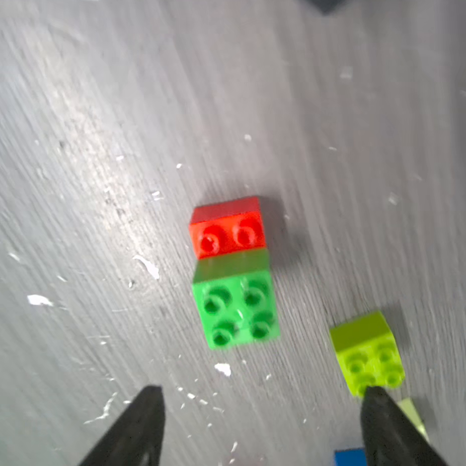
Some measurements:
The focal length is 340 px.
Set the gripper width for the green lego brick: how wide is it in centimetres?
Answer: 3.1
